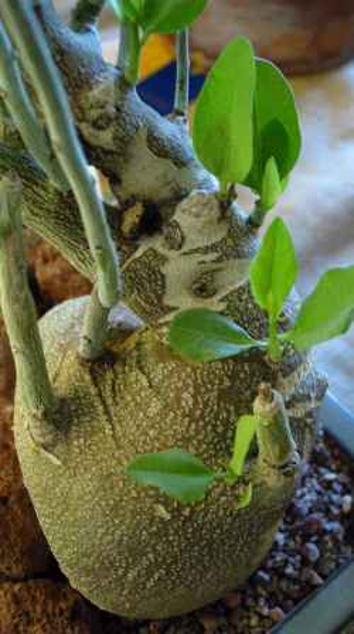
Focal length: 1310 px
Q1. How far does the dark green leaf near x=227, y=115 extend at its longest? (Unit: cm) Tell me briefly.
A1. around 3.8 centimeters

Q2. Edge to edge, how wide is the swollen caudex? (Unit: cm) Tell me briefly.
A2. 9.1 centimeters

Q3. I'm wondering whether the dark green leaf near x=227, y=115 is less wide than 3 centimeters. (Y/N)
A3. Y

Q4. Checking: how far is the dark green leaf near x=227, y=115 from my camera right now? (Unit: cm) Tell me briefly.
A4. About 34.0 centimeters.

